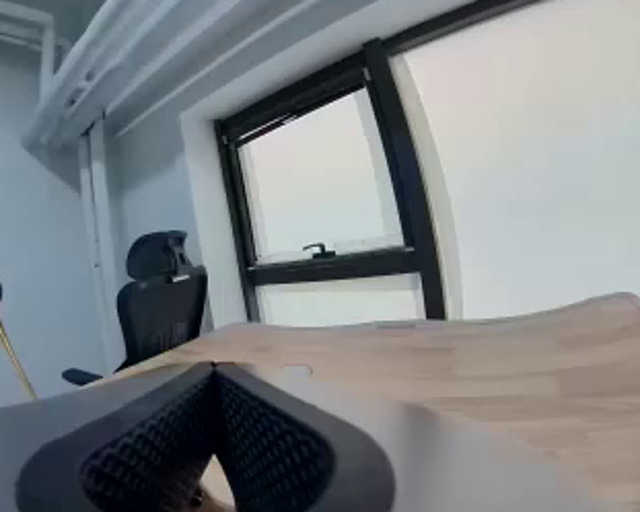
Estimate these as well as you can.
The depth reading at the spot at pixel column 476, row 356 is 27.2 inches.
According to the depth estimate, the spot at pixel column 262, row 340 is 40.7 inches from the camera.
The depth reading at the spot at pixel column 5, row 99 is 44.6 inches.
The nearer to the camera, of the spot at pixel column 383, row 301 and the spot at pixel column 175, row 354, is the spot at pixel column 175, row 354.
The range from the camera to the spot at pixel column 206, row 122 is 58.0 inches.
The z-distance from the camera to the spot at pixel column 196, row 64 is 48.2 inches.
